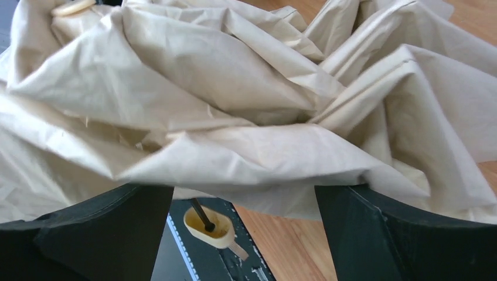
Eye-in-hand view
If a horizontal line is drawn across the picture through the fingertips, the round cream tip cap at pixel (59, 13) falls above it.
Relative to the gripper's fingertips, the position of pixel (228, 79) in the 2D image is higher.
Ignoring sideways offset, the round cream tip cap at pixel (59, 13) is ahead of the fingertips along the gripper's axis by 35 mm.
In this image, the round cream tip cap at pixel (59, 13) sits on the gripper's left.
